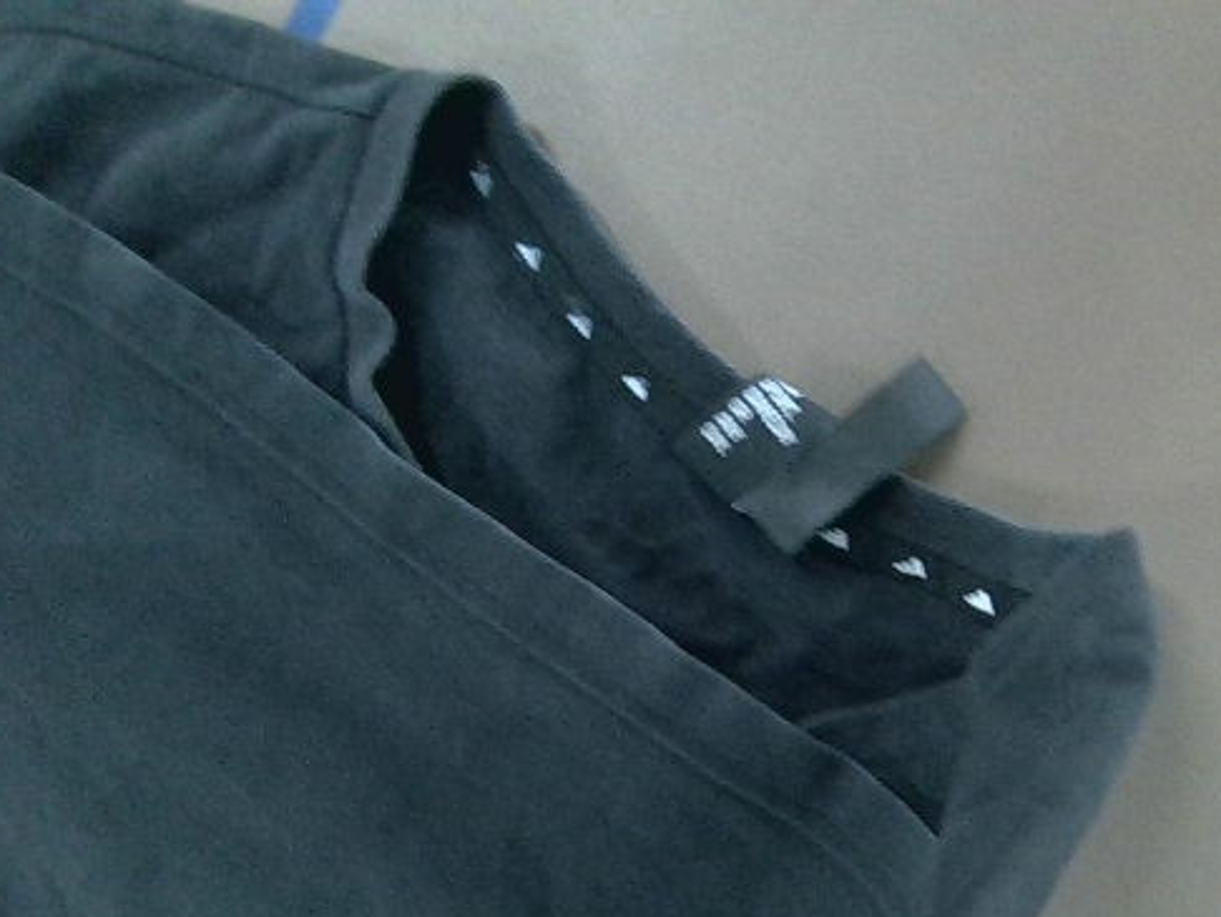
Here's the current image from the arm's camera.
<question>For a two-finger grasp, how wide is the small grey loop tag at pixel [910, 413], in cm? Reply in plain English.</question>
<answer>The small grey loop tag at pixel [910, 413] has a width of 1.5 cm.</answer>
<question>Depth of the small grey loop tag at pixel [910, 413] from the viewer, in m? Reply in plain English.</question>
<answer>In this image, the depth of the small grey loop tag at pixel [910, 413] is roughly 0.260 m.</answer>
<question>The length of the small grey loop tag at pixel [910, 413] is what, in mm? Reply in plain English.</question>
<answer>Measured along its longest side, the small grey loop tag at pixel [910, 413] is about 54 mm.</answer>
